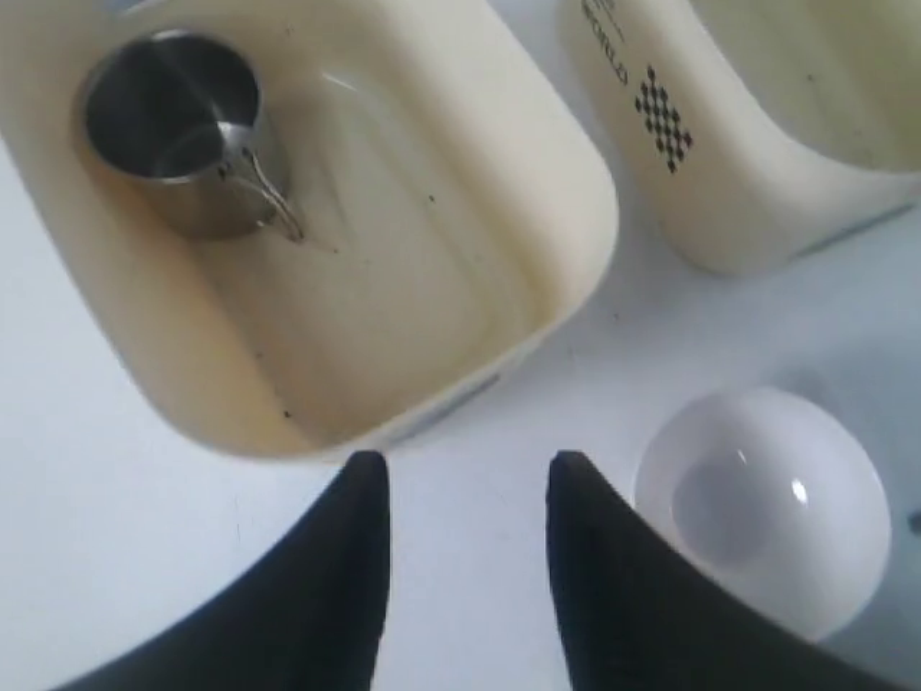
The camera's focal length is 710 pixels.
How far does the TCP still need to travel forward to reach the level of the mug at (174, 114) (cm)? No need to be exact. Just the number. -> 29
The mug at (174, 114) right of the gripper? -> no
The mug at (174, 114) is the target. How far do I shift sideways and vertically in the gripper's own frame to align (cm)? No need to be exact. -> 15 left, 4 up
